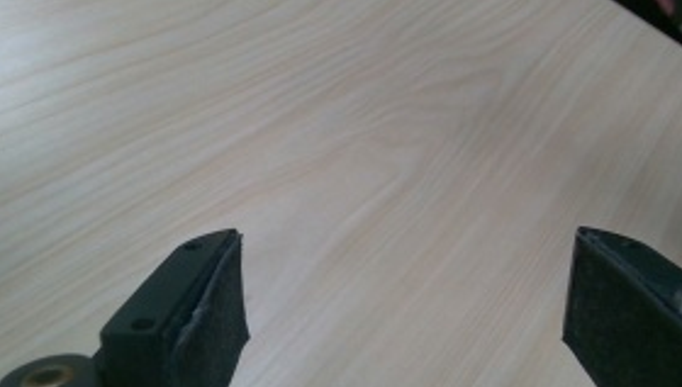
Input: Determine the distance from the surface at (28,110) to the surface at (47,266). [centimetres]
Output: approx 7.5 centimetres
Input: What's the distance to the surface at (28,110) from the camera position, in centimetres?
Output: Roughly 22.2 centimetres.
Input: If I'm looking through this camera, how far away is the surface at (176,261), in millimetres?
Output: The surface at (176,261) sits about 87 millimetres away.
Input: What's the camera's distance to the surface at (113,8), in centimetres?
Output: Estimated at 27.5 centimetres.
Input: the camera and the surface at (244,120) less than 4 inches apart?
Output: no
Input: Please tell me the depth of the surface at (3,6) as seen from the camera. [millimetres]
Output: Roughly 255 millimetres.
